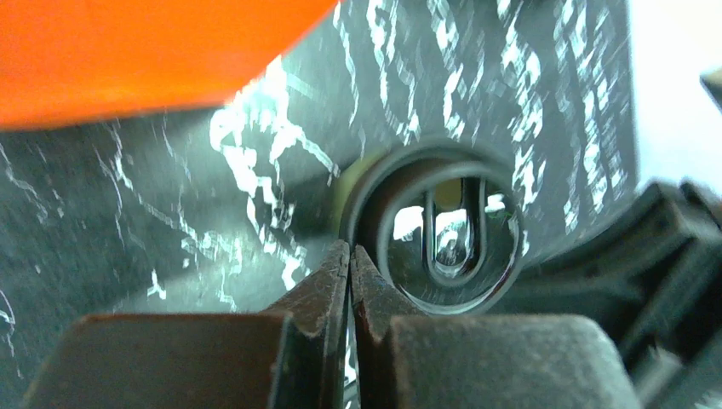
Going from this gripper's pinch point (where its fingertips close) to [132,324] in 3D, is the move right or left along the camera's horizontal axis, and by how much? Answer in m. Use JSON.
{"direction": "left", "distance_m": 0.018}

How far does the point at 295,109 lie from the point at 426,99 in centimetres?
11.8

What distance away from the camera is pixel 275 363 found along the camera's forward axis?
35 mm

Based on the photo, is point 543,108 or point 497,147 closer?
point 497,147

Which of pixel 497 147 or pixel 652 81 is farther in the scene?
pixel 652 81

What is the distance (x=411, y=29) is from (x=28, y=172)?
0.263 m

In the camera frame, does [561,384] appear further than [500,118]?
No

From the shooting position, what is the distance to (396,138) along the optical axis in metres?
0.291

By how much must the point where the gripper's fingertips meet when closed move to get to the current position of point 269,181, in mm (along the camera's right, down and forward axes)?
(-53, -35, 91)

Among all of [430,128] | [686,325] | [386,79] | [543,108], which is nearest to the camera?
[686,325]

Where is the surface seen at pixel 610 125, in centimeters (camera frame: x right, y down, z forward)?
(33.1, -10.6, 47.0)

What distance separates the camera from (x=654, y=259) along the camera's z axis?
0.143 m

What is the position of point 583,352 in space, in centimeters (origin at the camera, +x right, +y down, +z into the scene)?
(2.0, 1.2, 3.1)

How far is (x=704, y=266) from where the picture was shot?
0.134m

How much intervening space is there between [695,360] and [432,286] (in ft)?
0.623

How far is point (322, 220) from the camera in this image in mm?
262

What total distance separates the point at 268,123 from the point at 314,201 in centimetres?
6.1

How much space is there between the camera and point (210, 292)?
8.91 inches

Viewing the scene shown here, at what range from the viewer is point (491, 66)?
13.45 inches

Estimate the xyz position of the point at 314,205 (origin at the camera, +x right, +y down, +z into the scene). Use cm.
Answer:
(-2.8, -0.2, 25.9)

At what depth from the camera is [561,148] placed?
0.415 m

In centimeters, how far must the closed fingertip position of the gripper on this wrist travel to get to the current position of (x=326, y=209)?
11.7

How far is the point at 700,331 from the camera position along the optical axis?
14.0 centimetres

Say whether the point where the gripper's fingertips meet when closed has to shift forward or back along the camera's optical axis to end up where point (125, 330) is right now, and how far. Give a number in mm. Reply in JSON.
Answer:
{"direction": "back", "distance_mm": 117}

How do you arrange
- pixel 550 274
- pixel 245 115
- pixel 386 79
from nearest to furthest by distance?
pixel 550 274, pixel 245 115, pixel 386 79

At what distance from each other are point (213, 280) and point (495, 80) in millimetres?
299

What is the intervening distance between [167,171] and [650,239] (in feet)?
0.774
